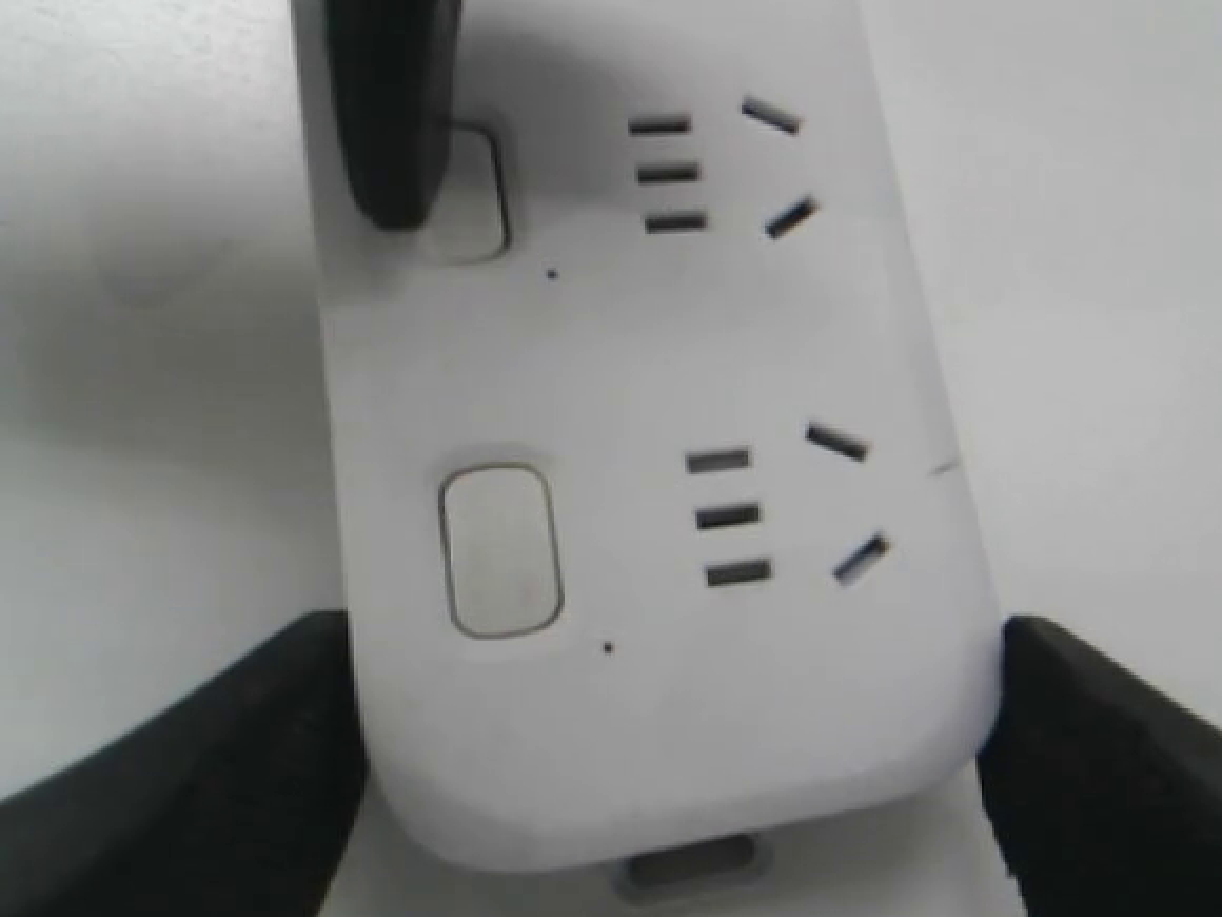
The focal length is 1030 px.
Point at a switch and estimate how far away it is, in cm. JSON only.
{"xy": [494, 506], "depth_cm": 9.9}
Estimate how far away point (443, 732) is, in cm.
9.3
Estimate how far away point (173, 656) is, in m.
0.12
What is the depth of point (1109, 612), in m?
0.14
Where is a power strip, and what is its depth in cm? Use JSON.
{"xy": [671, 591], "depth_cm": 10.0}
